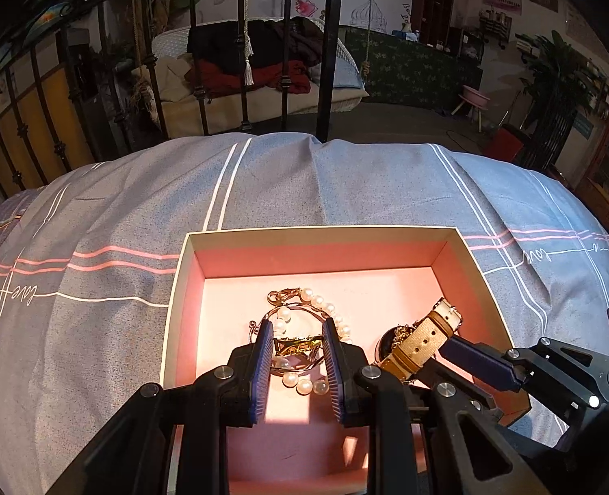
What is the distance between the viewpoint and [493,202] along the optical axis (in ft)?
0.877

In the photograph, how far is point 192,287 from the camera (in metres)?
0.151

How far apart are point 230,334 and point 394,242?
0.132 m

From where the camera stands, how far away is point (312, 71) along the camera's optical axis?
3.583ft

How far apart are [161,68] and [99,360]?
138.0 cm

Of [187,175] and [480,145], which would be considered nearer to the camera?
[187,175]

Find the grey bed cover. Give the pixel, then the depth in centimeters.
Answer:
(96, 216), 20.4 centimeters

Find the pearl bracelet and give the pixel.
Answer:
(319, 303)

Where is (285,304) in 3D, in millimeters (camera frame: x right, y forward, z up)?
(-13, 171, -40)

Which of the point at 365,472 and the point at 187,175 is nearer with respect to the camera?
the point at 365,472

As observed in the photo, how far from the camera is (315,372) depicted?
0.141 meters

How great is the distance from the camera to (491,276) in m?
0.196

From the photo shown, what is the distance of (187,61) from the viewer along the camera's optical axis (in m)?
0.967

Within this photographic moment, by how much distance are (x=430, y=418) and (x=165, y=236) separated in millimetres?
224

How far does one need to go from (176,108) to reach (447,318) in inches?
48.17

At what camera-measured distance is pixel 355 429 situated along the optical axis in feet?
0.390

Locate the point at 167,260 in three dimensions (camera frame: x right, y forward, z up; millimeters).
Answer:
(-113, 184, -9)

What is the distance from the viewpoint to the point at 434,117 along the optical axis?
2022 mm

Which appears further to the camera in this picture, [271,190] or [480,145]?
[480,145]

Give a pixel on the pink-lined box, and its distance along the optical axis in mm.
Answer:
(453, 248), 174 mm
